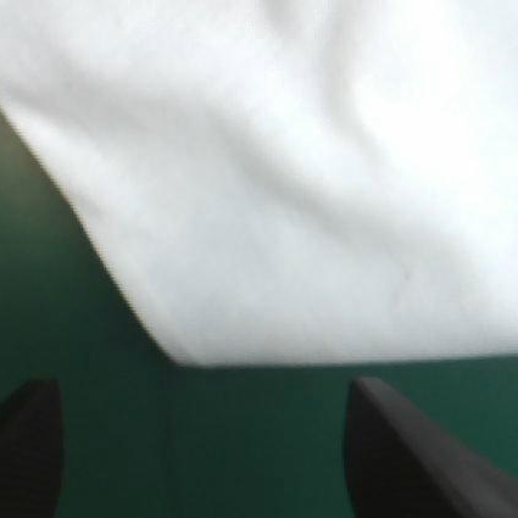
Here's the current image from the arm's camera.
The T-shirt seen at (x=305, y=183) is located 5.6 centimeters from the end effector's fingertips.
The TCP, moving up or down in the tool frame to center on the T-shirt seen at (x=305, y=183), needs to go 4.1 centimeters up.
